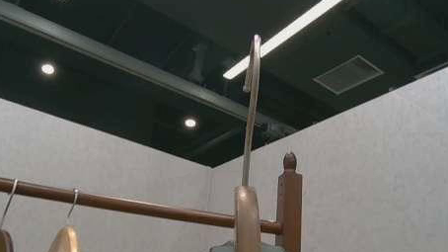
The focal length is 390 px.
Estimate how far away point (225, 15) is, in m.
3.55
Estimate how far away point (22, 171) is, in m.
2.09
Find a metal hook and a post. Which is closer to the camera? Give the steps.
Metal hook: at (15, 189), depth: about 59.7 cm
Post: at (291, 181), depth: about 73.5 cm
Comparison: 59.7 < 73.5
Closer to the camera: metal hook
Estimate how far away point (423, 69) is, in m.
3.86
